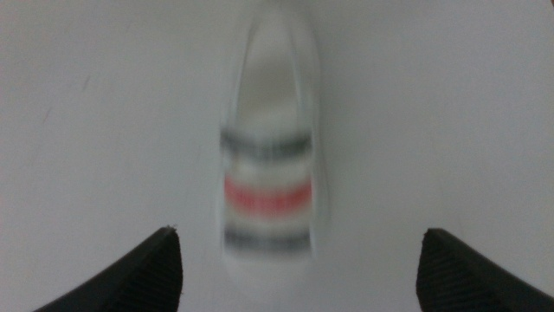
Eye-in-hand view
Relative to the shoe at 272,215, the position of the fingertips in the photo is lower.
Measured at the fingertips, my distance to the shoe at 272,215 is 49 millimeters.
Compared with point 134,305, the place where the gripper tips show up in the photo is higher.
